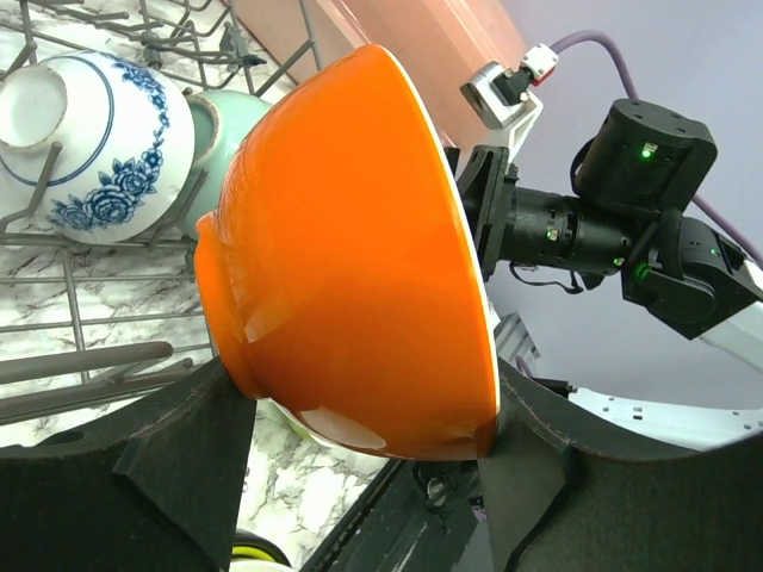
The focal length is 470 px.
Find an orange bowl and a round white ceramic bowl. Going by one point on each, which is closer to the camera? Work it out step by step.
Orange bowl: pixel (342, 288), depth ≈ 9.0 cm
Round white ceramic bowl: pixel (121, 119), depth ≈ 25.0 cm
Compare the depths: 9.0 < 25.0
Closer to the camera: orange bowl
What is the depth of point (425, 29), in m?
0.50
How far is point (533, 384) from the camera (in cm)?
10.4
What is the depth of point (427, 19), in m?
0.49
